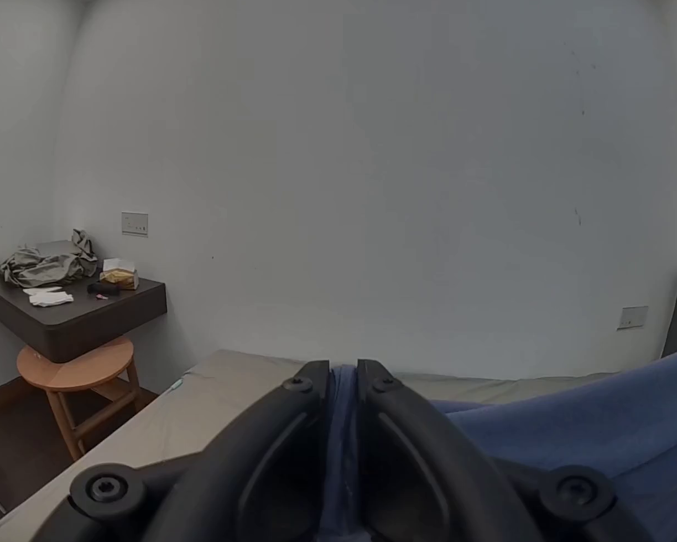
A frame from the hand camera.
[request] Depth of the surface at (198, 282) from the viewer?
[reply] 120.8 centimetres
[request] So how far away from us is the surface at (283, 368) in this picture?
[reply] 114.7 centimetres
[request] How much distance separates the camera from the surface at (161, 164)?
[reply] 113.2 centimetres
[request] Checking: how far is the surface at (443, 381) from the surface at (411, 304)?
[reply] 31.9 centimetres
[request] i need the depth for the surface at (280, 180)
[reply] 106.4 centimetres
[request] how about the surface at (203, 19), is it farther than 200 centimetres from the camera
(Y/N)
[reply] N
